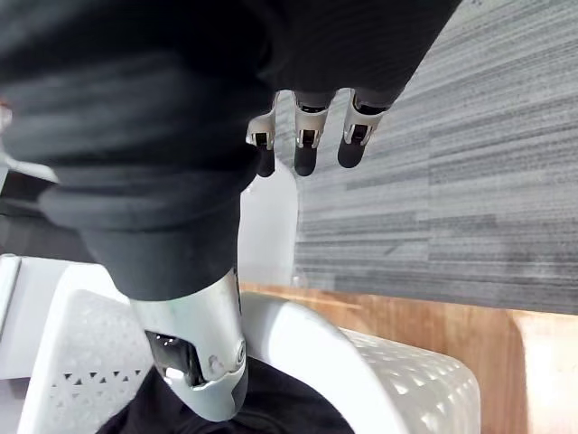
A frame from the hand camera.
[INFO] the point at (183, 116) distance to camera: 4.1 cm.
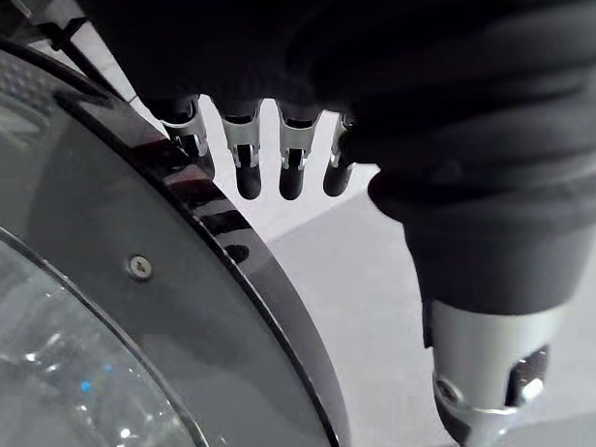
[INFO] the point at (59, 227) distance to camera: 10.0 cm.
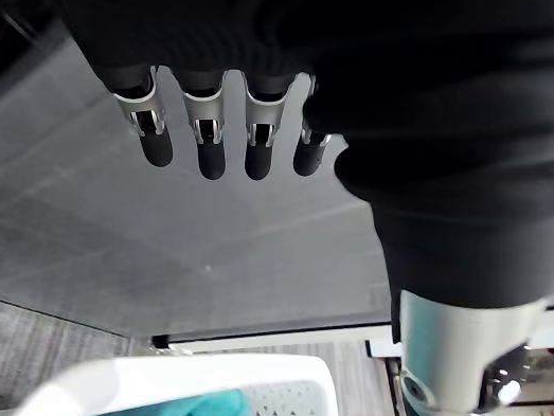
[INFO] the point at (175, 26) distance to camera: 6.4 cm.
